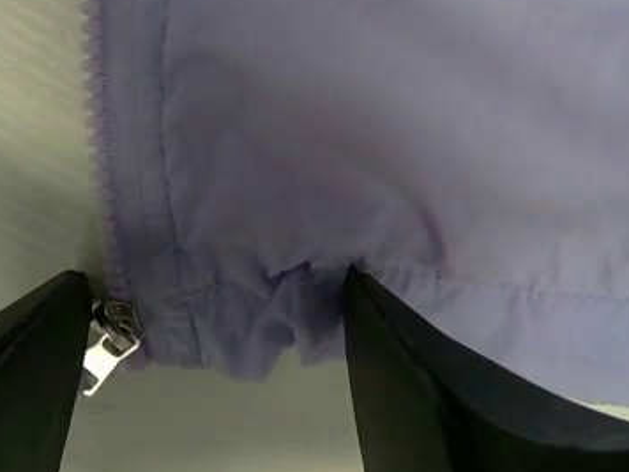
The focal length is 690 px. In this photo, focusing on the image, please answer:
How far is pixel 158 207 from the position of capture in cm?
13.6

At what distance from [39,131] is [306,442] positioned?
9.8 cm

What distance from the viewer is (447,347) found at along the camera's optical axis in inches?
4.05

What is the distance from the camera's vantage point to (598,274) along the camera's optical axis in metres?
0.156

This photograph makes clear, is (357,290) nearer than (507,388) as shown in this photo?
No

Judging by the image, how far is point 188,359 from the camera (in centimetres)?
15.4

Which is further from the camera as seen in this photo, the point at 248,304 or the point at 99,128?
the point at 248,304

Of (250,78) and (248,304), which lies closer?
(250,78)

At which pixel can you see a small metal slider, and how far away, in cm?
(108, 345), 14.8 cm

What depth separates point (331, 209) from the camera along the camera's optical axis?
0.456 feet

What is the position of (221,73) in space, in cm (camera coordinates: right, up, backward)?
(-1.7, 3.0, -12.4)

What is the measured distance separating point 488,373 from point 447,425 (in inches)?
0.73

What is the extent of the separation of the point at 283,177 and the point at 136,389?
0.064 m

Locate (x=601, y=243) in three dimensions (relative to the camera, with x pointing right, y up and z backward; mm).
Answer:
(60, -1, -151)

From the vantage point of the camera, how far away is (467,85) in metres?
0.129

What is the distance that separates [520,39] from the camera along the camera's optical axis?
0.413ft

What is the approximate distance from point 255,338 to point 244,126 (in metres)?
0.049

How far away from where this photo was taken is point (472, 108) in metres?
0.131
